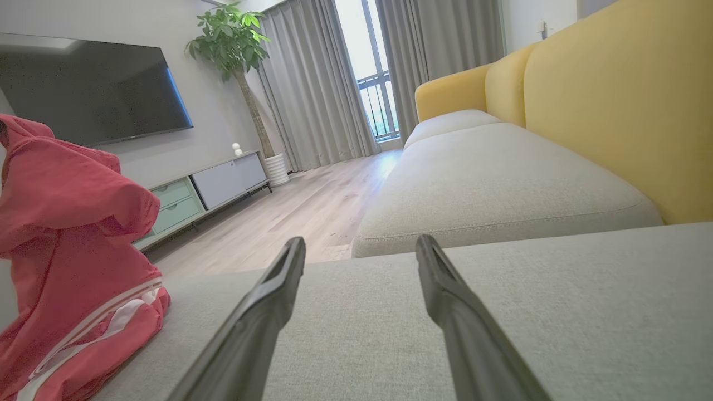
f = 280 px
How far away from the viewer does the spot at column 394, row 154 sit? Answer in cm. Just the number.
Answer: 323.8
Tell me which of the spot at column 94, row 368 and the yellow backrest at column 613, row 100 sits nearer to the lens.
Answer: spot at column 94, row 368
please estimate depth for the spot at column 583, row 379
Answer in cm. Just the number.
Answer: 17.7
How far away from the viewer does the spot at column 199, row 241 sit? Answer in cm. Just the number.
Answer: 208.2
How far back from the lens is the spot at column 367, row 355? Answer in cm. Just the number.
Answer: 24.0
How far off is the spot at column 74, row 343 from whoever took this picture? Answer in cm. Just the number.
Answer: 31.4
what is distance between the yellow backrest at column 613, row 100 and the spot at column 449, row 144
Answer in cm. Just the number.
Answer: 54.9
